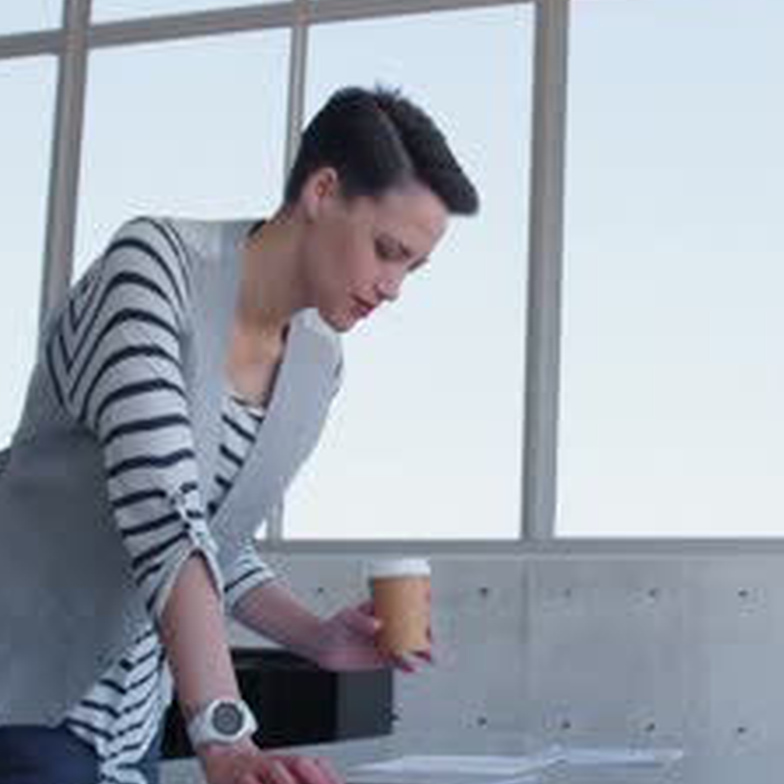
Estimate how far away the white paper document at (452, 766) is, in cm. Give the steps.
Endpoints: (367, 763), (546, 767)
True size ≈ 19.0 cm
Apparent size = √((546 - 367)² + (767 - 763)²) = 179 px
Focal length ≈ 1510 px
Distance = focal length × true size / apparent size = 1510 × 19.0 / 179 = 160.3 cm
